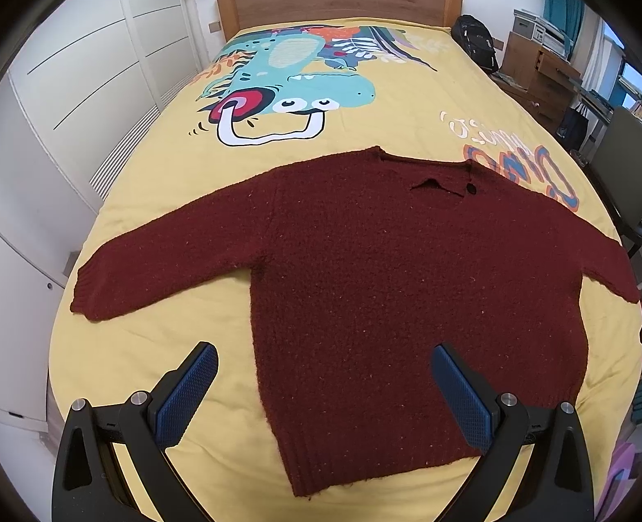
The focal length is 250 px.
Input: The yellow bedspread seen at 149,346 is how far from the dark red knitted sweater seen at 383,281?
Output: From the dark red knitted sweater seen at 383,281 to the yellow bedspread seen at 149,346 it is 0.324 m.
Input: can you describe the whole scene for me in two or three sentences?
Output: a dark red knitted sweater is spread out on a bed with a yellow cover that has a blue cartoon character printed on it. two black grippers with blue textured pads reach in from the bottom of the view. around the bed there are white cabinets on the left, and a black backpack, a brown wooden cabinet and a dark chair on the right.
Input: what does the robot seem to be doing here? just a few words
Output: probably folding or handling a sweater
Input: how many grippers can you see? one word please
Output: two
